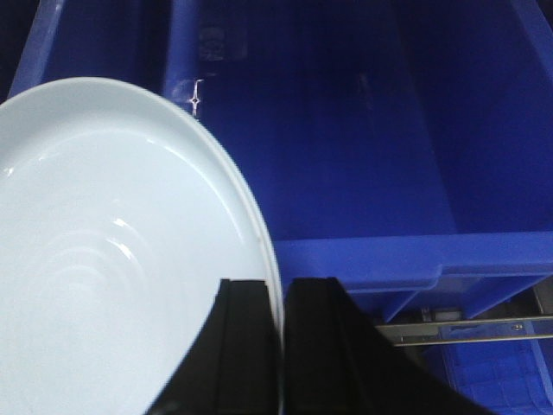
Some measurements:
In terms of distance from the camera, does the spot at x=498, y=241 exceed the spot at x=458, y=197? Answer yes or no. No
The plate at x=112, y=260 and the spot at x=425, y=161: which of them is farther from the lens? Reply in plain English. The spot at x=425, y=161, by depth.
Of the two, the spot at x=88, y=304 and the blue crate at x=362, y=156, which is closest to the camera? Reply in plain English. The spot at x=88, y=304, by the look of it.
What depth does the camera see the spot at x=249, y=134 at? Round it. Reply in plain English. Close to 46 cm.
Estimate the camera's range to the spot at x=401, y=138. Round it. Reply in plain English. About 46 cm from the camera.
